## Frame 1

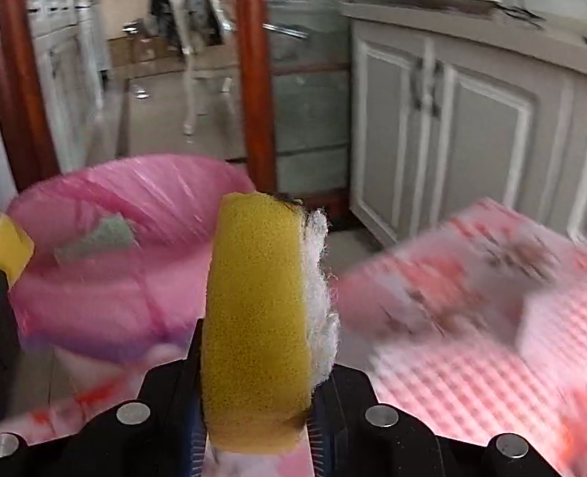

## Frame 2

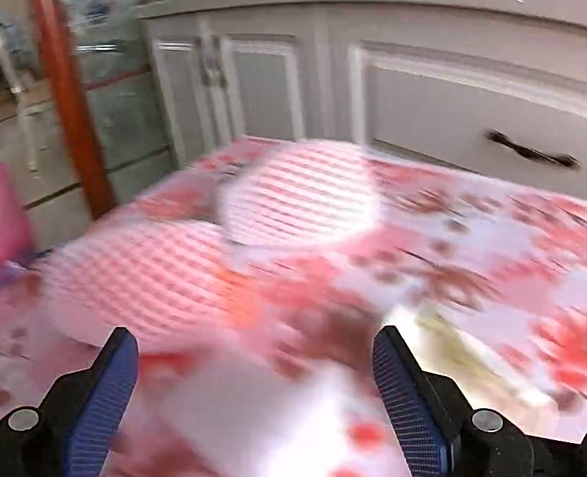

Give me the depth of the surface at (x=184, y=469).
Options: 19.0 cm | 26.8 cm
19.0 cm
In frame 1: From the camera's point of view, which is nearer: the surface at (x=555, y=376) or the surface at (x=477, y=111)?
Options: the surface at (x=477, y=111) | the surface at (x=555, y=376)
the surface at (x=555, y=376)
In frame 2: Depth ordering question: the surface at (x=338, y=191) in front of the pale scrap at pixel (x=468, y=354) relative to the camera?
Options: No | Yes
No
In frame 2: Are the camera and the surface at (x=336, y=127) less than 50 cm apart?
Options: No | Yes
No
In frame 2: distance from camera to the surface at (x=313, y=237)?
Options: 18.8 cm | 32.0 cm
32.0 cm
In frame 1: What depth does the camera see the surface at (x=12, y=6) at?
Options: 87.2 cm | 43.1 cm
87.2 cm
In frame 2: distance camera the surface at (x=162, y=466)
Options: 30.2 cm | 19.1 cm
19.1 cm
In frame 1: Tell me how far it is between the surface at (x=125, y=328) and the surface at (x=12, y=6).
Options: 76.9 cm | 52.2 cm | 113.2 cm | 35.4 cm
113.2 cm
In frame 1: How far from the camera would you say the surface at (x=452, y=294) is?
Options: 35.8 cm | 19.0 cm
35.8 cm
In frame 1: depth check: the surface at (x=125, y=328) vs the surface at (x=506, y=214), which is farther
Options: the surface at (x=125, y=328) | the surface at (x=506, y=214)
the surface at (x=506, y=214)
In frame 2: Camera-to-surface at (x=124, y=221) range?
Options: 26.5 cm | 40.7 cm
40.7 cm
